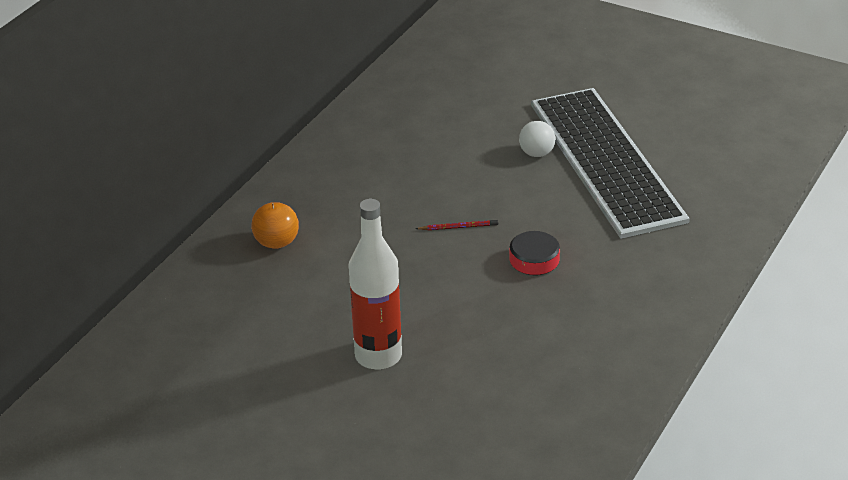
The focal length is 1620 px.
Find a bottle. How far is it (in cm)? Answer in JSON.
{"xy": [375, 294], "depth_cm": 246.7}
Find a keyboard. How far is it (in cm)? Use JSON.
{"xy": [609, 164], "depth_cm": 294.5}
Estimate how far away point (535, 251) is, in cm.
272.9
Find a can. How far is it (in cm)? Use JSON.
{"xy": [534, 253], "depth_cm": 272.5}
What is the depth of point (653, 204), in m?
2.853
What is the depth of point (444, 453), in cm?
242.1
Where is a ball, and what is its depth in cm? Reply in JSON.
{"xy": [537, 138], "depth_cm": 295.0}
